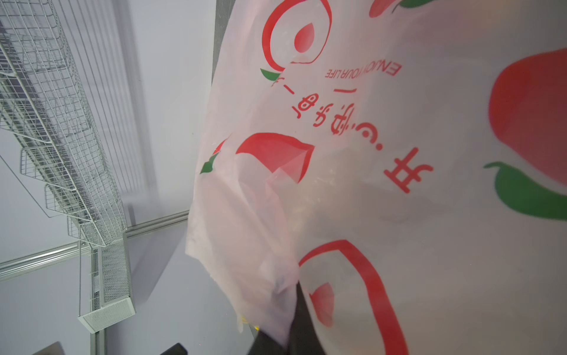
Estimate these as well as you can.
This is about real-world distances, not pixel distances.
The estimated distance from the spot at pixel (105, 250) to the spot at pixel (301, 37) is 0.768 meters.
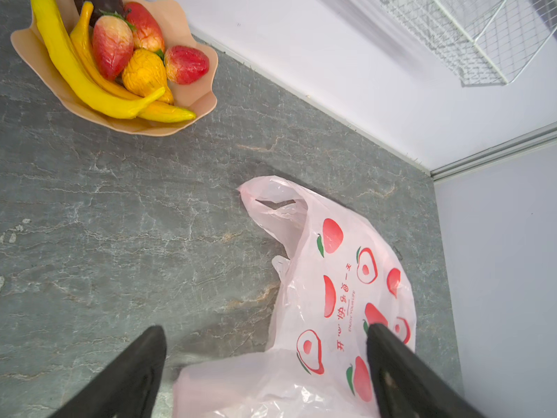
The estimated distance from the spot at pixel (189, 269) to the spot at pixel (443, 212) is 0.824 meters.
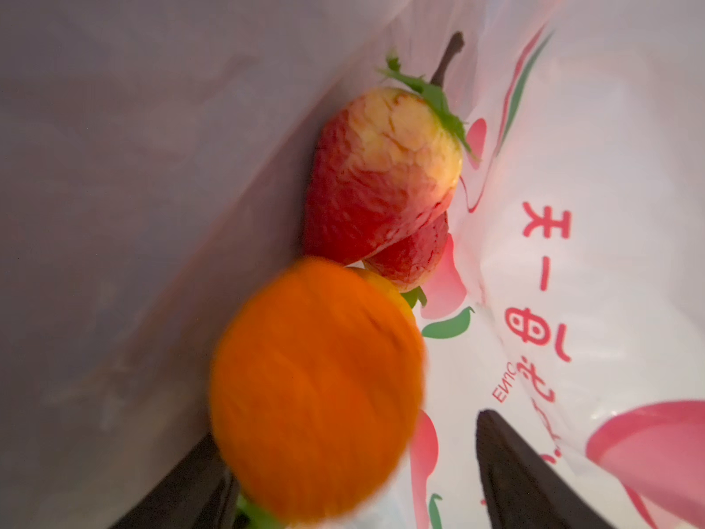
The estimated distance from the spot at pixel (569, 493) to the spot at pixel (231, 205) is 0.105 meters.
